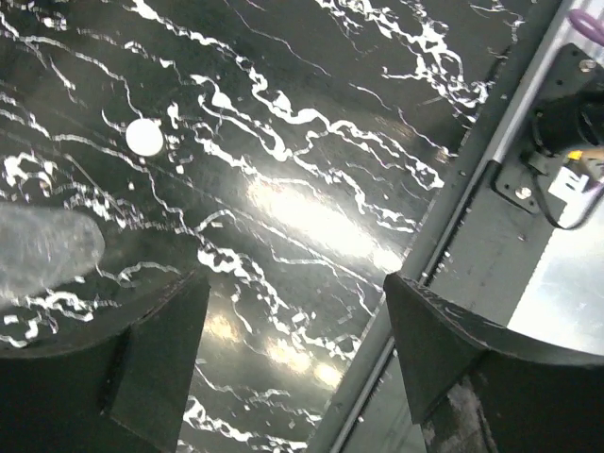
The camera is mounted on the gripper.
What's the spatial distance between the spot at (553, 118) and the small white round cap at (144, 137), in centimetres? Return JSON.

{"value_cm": 43.3}

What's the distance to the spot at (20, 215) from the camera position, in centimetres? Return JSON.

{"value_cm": 22.6}

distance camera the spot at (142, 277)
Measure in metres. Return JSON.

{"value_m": 0.362}

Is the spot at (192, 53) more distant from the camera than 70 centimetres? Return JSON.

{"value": false}

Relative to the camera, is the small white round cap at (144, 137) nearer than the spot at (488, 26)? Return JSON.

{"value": true}

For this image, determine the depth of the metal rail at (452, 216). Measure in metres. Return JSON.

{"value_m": 0.431}

